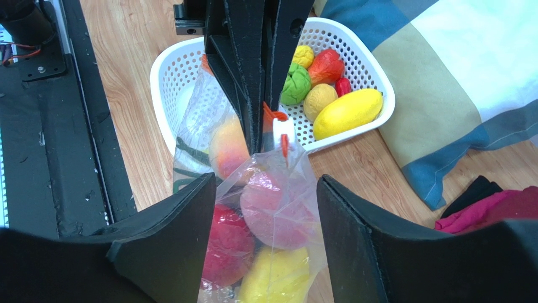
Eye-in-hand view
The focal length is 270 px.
camera to the slider @ x=283, y=129 distance pls Answer: ~4.9 inches
How much do the fingers need to go left or right to get in line with the slider @ x=283, y=129? Answer: right: 0.3 inches
